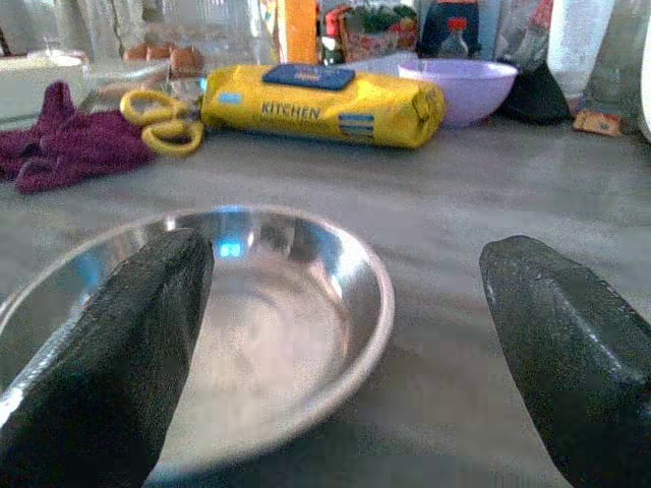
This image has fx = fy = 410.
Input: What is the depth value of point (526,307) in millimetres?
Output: That's 78 mm.
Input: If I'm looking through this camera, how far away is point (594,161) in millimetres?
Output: Somewhere near 391 mm.
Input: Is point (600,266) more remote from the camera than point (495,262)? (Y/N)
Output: Y.
